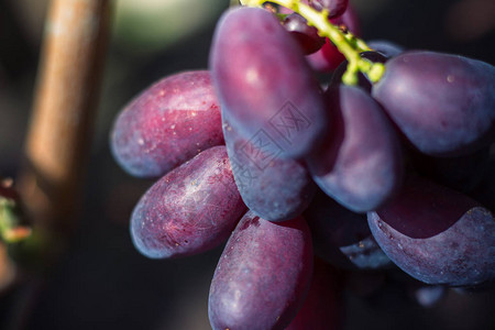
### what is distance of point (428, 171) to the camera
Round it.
It's about 15 centimetres away.

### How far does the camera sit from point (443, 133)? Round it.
It's 13 centimetres away.

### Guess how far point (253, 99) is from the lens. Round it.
13 centimetres or so.

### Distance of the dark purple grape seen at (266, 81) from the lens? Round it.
Close to 13 centimetres.

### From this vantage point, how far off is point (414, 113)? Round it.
Depth: 13 centimetres.

